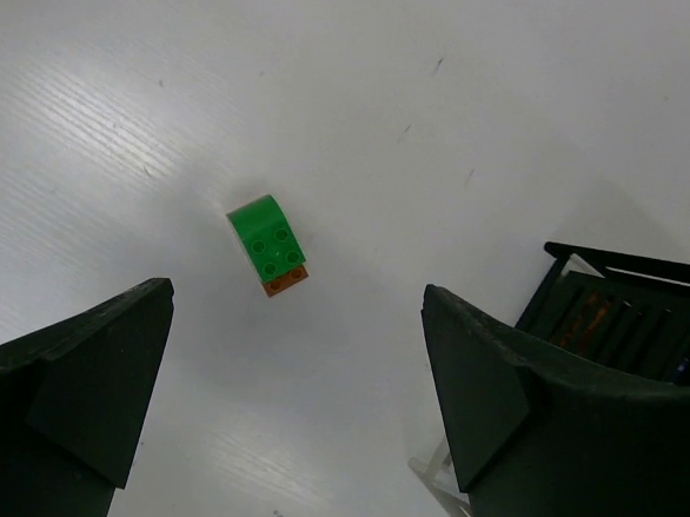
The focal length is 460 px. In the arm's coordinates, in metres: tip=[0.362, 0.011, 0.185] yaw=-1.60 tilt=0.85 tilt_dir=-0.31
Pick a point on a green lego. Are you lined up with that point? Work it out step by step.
Green lego: pixel (267, 237)
Where the gripper would land, going straight down: (229, 246)
Gap right in the picture ~ 0.021 m
Gap up in the picture ~ 0.009 m
Picture right, in the arm's axes = (cos(yaw), sin(yaw)) = (cos(-1.60), sin(-1.60)) = (-0.029, -1.000)
Picture up, in the arm's axes = (-sin(yaw), cos(yaw)) = (1.000, -0.029)
Move = gap right * picture right + gap up * picture up = 0.021 * (-0.029, -1.000) + 0.009 * (1.000, -0.029) = (0.008, -0.021) m
Target = tip + move = (0.362, 0.011) + (0.008, -0.021) = (0.370, -0.010) m
Distance to move = sqrt(0.008**2 + (-0.021)**2) = 0.022 m
Lined up (within 0.02 m)? 0.022 >= 0.02, so no
